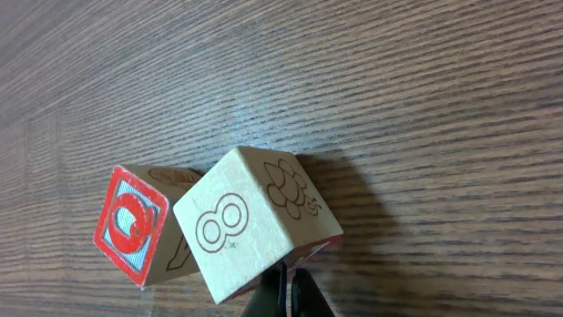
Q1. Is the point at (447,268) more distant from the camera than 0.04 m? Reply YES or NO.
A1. YES

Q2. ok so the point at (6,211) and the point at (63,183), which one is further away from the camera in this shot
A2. the point at (6,211)

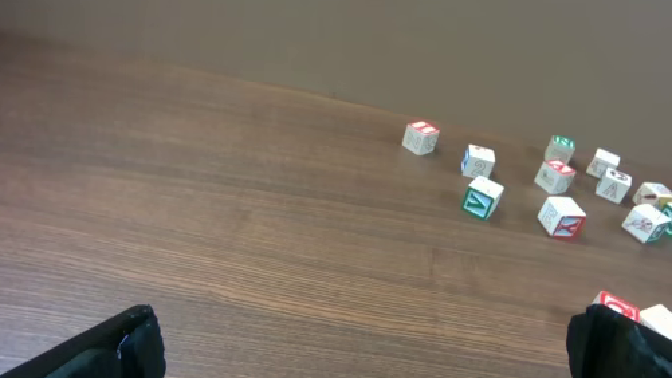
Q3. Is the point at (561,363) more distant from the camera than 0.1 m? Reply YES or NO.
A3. YES

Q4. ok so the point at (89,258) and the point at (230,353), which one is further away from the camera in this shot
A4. the point at (89,258)

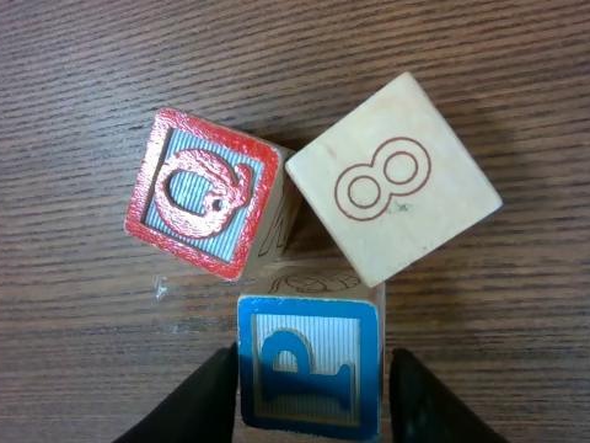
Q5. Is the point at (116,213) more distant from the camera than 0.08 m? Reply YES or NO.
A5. YES

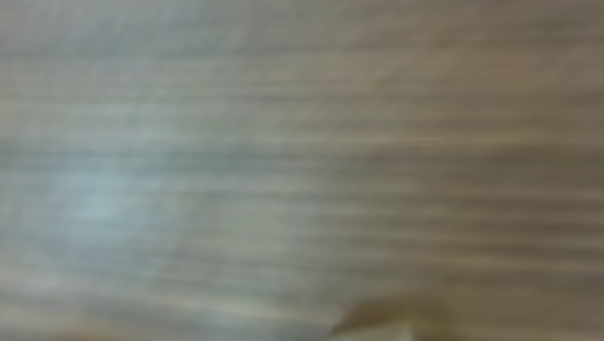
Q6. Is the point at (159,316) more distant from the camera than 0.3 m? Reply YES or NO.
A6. NO

